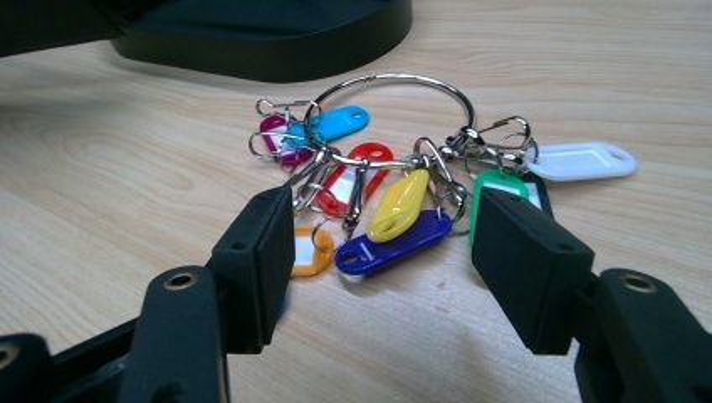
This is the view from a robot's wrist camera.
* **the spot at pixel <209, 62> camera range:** 260 mm.
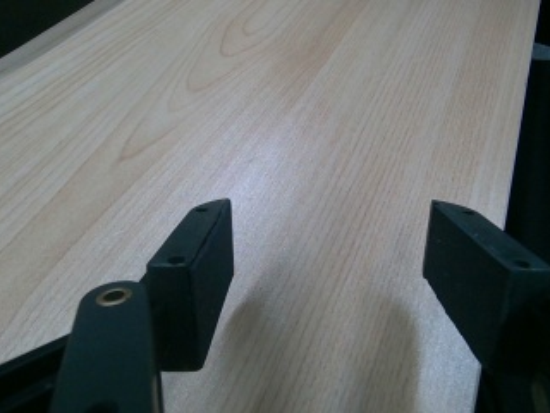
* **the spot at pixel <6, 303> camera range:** 116 mm.
